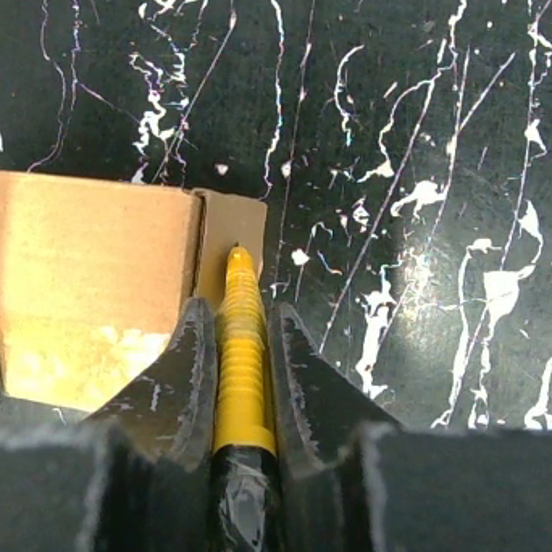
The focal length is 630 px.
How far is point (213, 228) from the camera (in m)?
0.17
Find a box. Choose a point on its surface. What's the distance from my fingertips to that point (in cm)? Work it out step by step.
Where the fingertips would meet: pixel (249, 323), depth ≈ 14.9 cm
Box: pixel (50, 278), depth ≈ 16.6 cm
Ahead = object depth − fingertip depth = 16.6 − 14.9 = 1.7 cm
Right of the fingertips ≈ -5.2 cm
Down from the fingertips ≈ -1.0 cm
Straight-line distance = √(ahead² + right² + down²) = √(1.7² + (-5.2)² + (-1.0)²) = 5.6 cm
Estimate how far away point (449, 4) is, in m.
0.25
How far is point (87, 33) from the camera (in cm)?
27.1
